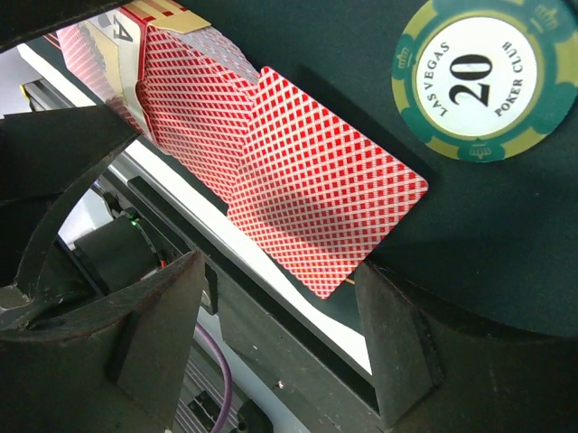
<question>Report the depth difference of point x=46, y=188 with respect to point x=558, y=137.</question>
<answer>8.1 cm</answer>
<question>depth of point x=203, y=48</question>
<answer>12.8 cm</answer>
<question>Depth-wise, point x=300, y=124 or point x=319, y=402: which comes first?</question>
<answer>point x=300, y=124</answer>
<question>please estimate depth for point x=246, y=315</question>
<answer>29.4 cm</answer>
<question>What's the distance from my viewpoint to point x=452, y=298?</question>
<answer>12.4 cm</answer>
